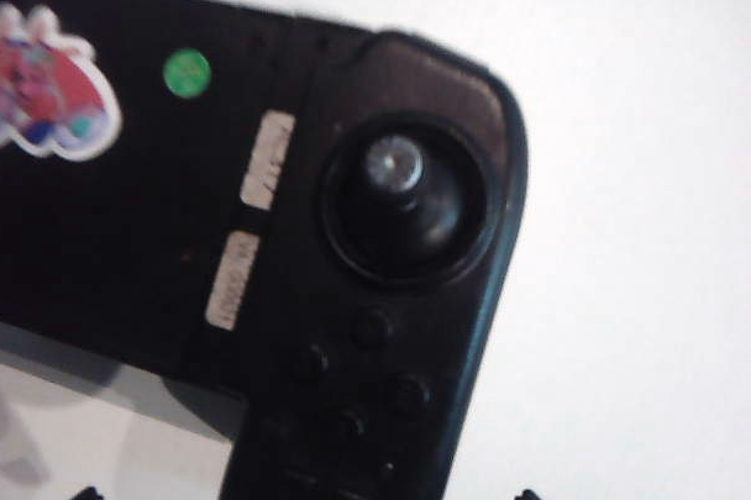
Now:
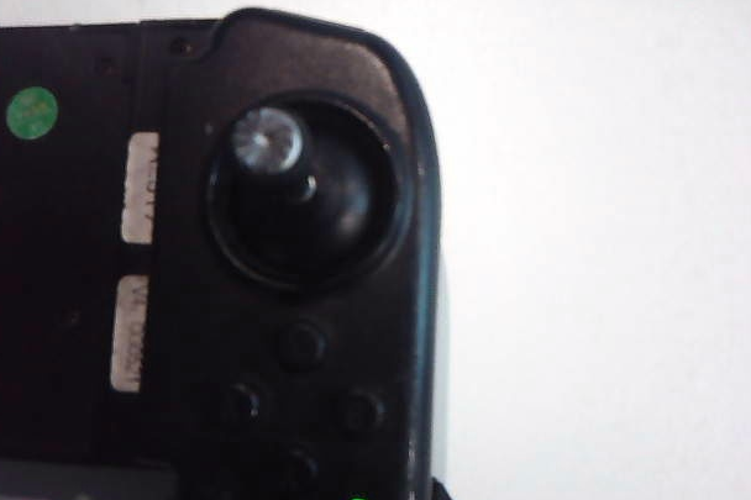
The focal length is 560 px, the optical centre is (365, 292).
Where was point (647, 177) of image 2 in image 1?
out of view
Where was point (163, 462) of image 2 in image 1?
moved
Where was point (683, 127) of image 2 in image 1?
out of view
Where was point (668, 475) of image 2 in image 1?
out of view
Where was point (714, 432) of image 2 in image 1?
out of view
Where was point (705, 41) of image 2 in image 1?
out of view
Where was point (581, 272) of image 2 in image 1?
out of view
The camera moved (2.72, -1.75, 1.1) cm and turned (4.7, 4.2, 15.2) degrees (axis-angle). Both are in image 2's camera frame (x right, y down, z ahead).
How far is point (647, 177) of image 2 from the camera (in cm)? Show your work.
In image 1: out of view, so can't triangulate
Estimated depth ≈ 11.8 cm
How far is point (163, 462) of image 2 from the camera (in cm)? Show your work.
In image 1: it moved, so can't triangulate
Estimated depth ≈ 8.5 cm
